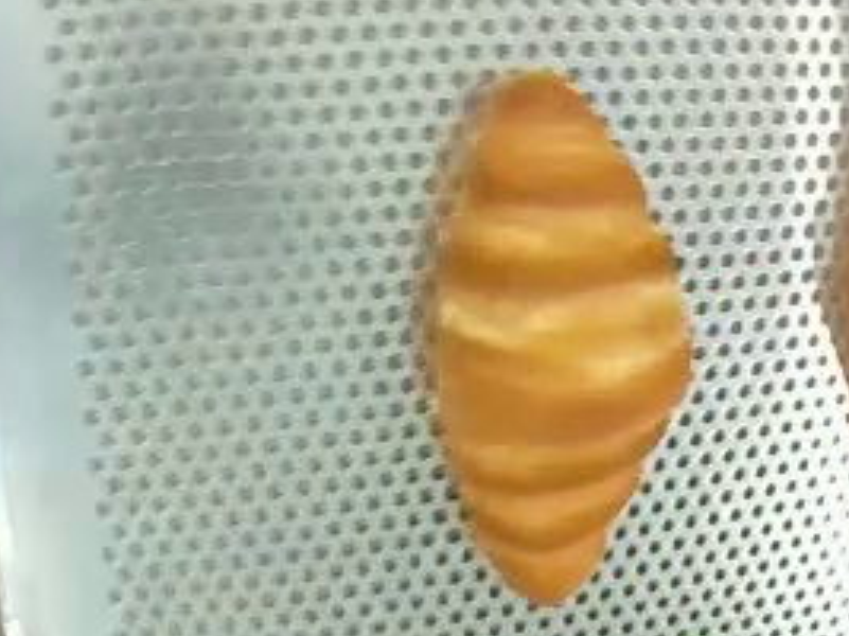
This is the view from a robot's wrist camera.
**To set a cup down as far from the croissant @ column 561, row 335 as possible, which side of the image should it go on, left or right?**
left

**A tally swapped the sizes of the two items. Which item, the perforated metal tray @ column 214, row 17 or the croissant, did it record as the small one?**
the perforated metal tray

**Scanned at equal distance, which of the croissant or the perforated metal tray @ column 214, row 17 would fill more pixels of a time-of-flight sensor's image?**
the perforated metal tray

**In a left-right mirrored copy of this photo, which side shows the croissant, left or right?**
left

